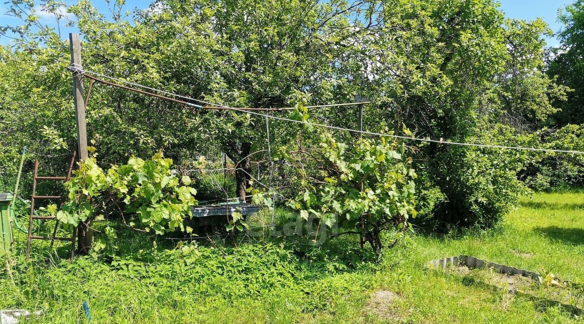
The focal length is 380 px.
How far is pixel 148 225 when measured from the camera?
4805 mm

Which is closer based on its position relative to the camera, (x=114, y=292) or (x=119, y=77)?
(x=114, y=292)

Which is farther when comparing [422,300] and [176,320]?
[422,300]

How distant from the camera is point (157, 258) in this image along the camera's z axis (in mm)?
4348

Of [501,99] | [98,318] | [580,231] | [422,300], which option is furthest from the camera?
[501,99]

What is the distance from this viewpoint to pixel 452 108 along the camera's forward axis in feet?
22.6

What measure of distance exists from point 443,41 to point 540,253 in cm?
403

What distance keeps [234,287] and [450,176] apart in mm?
4944

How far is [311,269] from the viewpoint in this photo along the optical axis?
4562mm

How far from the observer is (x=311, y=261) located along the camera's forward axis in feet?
15.3

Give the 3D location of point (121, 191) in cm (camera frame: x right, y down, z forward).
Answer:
(-176, 30, 390)

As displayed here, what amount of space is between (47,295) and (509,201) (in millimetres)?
7389

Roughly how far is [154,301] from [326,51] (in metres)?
4.53

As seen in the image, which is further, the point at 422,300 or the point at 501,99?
the point at 501,99

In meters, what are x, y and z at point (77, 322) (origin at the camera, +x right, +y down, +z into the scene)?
(-1.86, 1.39, 3.27)

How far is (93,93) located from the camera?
5.53 metres

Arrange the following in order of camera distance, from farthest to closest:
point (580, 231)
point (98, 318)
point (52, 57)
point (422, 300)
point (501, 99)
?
point (501, 99), point (580, 231), point (52, 57), point (422, 300), point (98, 318)

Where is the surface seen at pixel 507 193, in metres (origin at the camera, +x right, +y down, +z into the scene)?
(4.02, 0.58, 7.03)

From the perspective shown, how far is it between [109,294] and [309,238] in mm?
2510

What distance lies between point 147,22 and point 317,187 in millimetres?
3948

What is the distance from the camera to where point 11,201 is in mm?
4793

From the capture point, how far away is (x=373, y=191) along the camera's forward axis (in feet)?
16.0

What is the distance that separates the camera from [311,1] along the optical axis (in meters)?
6.29
